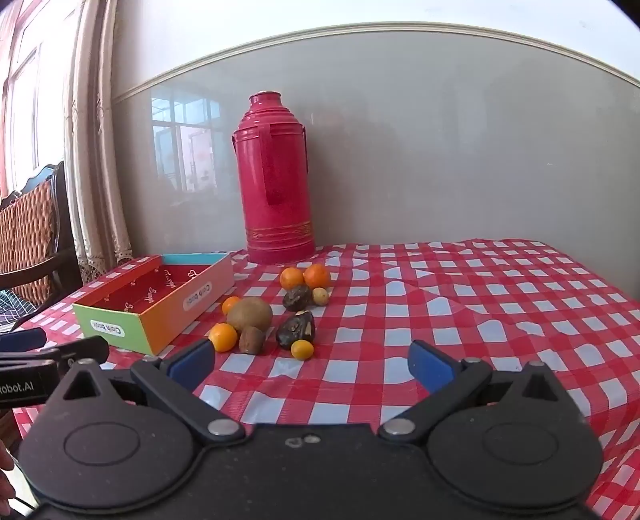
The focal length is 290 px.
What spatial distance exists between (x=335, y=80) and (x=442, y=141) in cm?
26.3

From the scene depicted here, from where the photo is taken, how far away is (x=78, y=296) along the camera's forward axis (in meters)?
0.479

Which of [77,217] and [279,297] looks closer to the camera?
[279,297]

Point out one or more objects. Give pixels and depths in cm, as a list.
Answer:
- kiwi [250,314]: 30.8 cm

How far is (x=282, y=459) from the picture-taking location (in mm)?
47

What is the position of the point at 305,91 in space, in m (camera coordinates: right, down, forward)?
(-0.016, -0.392, 0.569)

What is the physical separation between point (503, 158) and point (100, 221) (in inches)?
40.97

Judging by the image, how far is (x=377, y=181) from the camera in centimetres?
60.5

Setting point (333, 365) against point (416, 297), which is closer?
point (333, 365)

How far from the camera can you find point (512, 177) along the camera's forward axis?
1.740 ft

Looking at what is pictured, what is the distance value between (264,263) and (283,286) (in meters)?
0.148

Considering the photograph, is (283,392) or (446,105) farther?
(446,105)

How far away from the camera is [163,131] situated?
66.2cm

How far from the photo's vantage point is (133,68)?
2.029 feet

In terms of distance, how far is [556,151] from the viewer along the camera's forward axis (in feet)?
1.569

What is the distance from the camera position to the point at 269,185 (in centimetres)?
49.4

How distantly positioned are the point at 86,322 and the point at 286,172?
0.403m

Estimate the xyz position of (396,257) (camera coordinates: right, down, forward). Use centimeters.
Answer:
(15.2, -2.4, 52.8)
